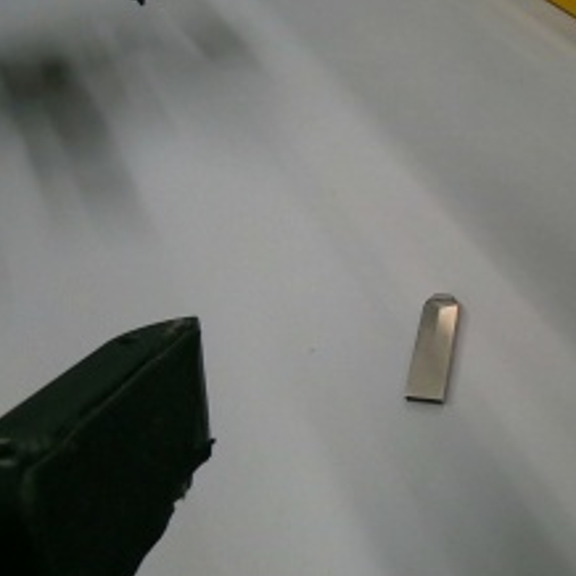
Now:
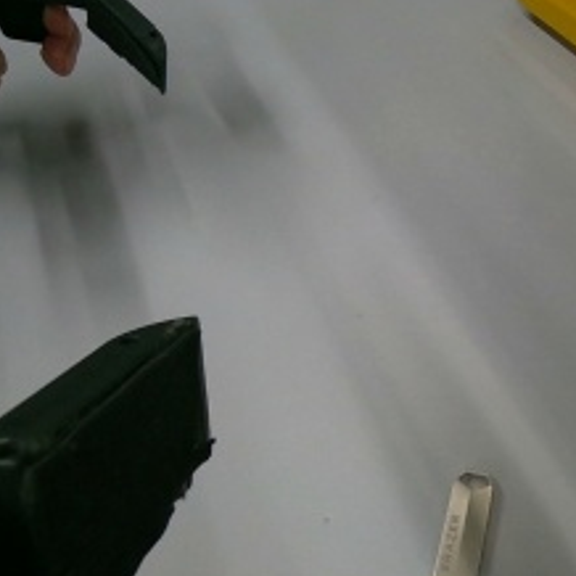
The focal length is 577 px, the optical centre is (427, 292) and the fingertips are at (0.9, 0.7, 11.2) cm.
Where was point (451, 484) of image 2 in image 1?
[422, 307]
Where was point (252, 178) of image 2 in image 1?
[231, 96]
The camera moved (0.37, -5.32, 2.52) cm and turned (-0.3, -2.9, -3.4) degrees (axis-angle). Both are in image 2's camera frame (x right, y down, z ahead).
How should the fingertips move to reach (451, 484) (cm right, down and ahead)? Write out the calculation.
Same point in image 1: (422, 307)
Lens distortion: small
Without the rotation = (422, 307) rotated by (0.3, 2.9, 3.4) degrees = (450, 305)
Parallax in y = 305 − 484 = -179 px
Pixels from centre = 305 − 292 = 13 px
Depth = (focal length × move down − pixels from centre × move ahead) / parallax = (577 × (-5.32) − 13 × 2.52) / (-179) = (-3069.64 − 32.76) / (-179) = -3102.4 / (-179) = 17.3 cm
Right of the camera = (x − centre x) × depth / focal length = (451 − 427) × 17.3 / 577 = 0.7 cm
Down from the camera = (y − centre y) × depth / focal length = (484 − 292) × 17.3 / 577 = 5.8 cm
From the fingertips = (right, down, depth) − fingertips = (0.7, 5.8, 17.3) − (0.9, 0.7, 11.2) = (-0.2, 5.1, 6.1) cm
Between the fingers? no
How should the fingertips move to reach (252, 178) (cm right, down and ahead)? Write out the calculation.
Same point in image 1: (231, 96)
Lens distortion: small
Without the rotation = (231, 96) rotated by (0.3, 2.9, 3.4) degrees = (275, 85)
Parallax in y = 85 − 178 = -93 px
Pixels from centre = 85 − 292 = -207 px
Depth = (focal length × move down − pixels from centre × move ahead) / parallax = (577 × (-5.32) − (-207) × 2.52) / (-93) = (-3069.64 − (-521.64)) / (-93) = -2548 / (-93) = 27.4 cm
Right of the camera = (x − centre x) × depth / focal length = (252 − 427) × 27.4 / 577 = -8.3 cm
Down from the camera = (y − centre y) × depth / focal length = (178 − 292) × 27.4 / 577 = -5.4 cm
From the fingertips = (right, down, depth) − fingertips = (-8.3, -5.4, 27.4) − (0.9, 0.7, 11.2) = (-9.2, -6.1, 16.2) cm
Between the fingers? no
